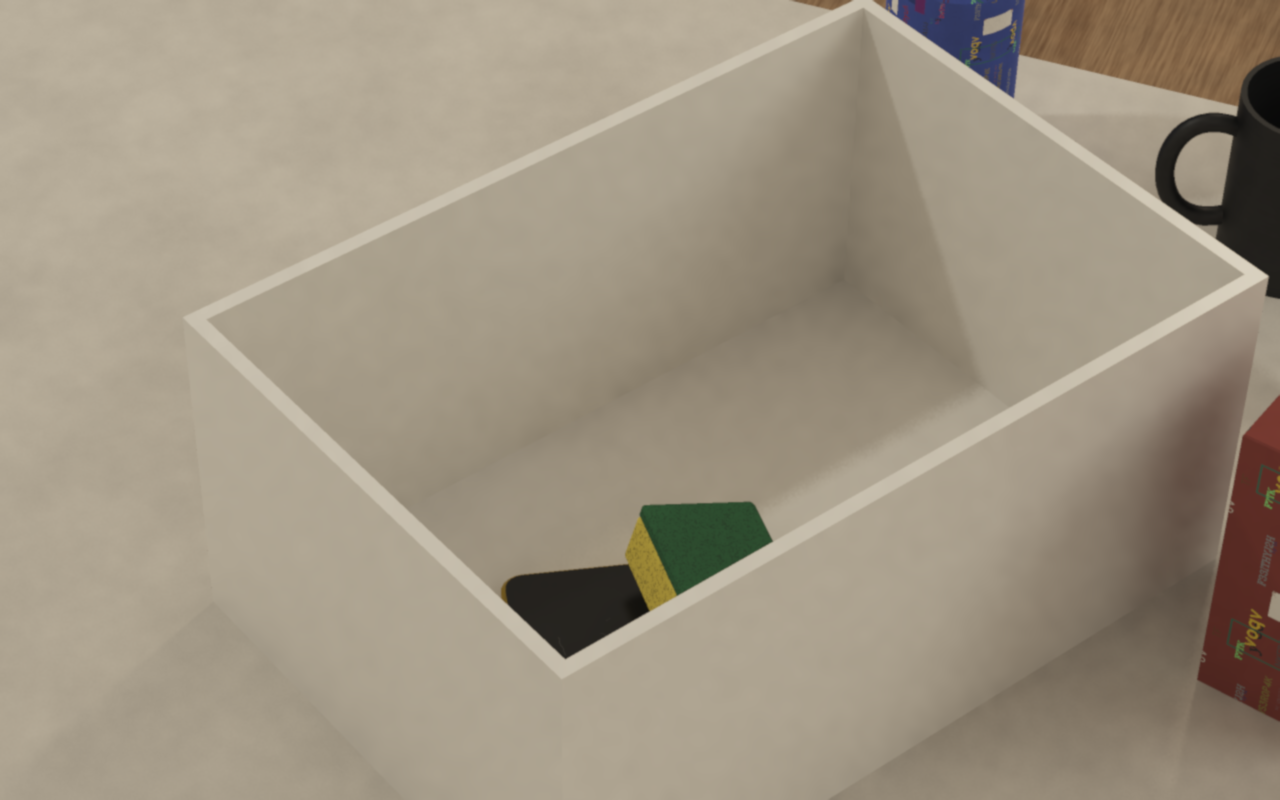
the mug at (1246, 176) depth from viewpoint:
161 centimeters
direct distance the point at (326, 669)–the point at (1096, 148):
56 centimeters
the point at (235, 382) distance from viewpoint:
135 centimeters
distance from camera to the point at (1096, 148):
173 centimeters
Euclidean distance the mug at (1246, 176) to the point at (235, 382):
55 centimeters
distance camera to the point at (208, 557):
146 centimeters
